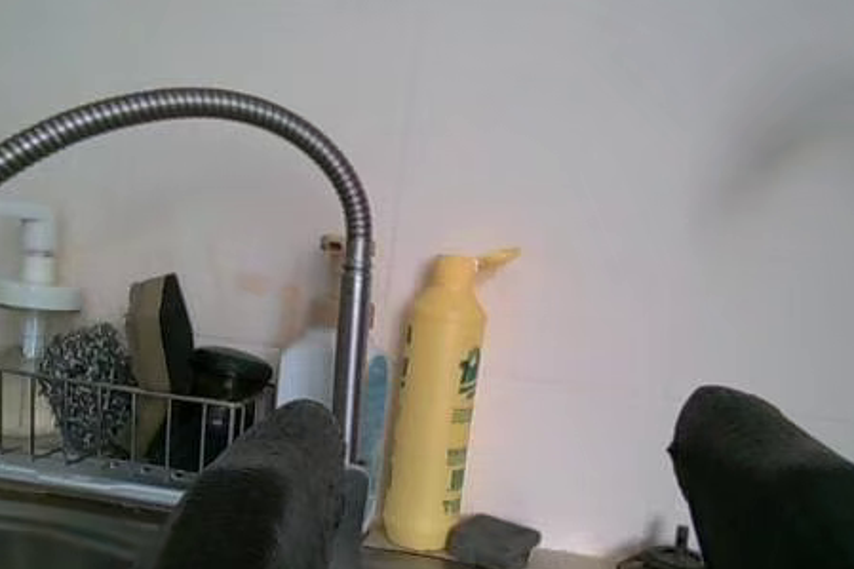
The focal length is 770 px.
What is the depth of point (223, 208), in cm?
53.0
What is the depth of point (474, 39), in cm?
51.5
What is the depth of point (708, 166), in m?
0.508
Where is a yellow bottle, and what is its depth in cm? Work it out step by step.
Position in the image: (447, 400)
Edges: (400, 549), (467, 256)
Apparent size = sqrt((467 - 400)**2 + (549 - 256)**2) = 301 px
Real size ~ 19.6 cm
Depth = focal length * real size / apparent size = 770 * 19.6 / 301 = 50.1 cm
